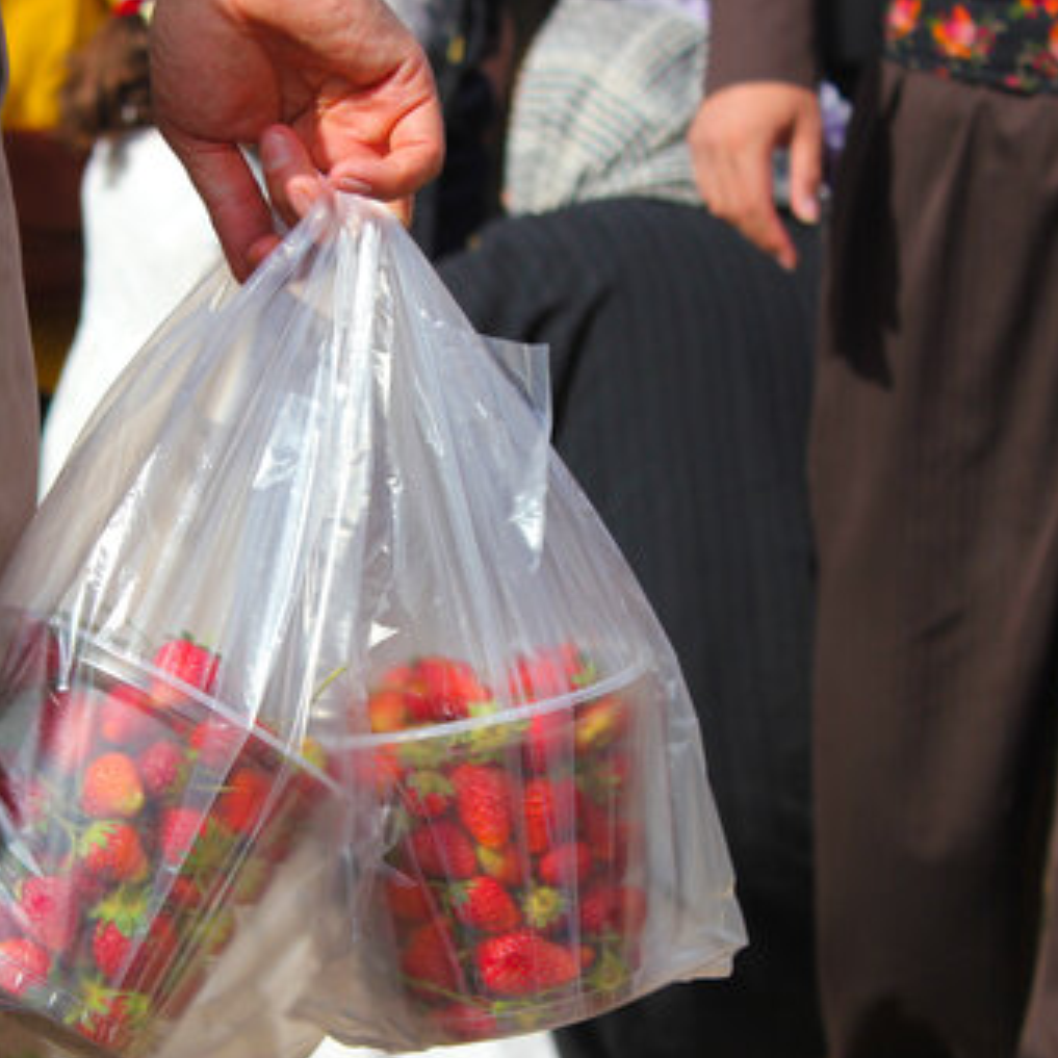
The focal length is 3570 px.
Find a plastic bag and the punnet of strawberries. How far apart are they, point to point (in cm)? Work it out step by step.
Plastic bag: at (273, 685), depth ~ 126.8 cm
Punnet of strawberries: at (107, 834), depth ~ 124.9 cm
Offset across the image ~ 7.8 cm
Depth offset = 126.8 - 124.9 = 1.9 cm
Distance = sqrt(offset across the image**2 + depth offset**2) = sqrt(7.8**2 + 1.9**2) = 8.0 cm
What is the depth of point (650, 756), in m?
1.313
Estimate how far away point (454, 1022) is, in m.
1.299
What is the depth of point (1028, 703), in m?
1.835
